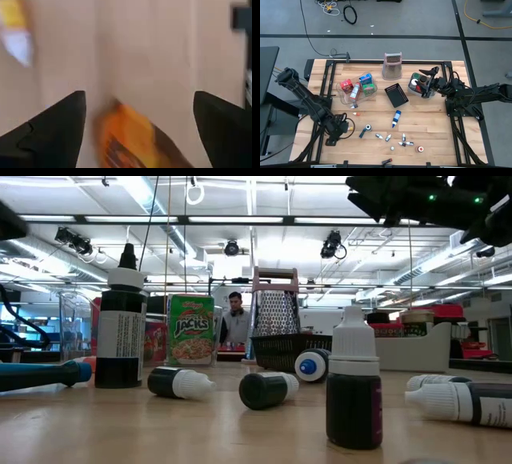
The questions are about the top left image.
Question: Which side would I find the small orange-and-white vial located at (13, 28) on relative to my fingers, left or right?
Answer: left

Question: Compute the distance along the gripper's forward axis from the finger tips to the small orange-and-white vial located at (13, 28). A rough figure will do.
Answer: 3 inches

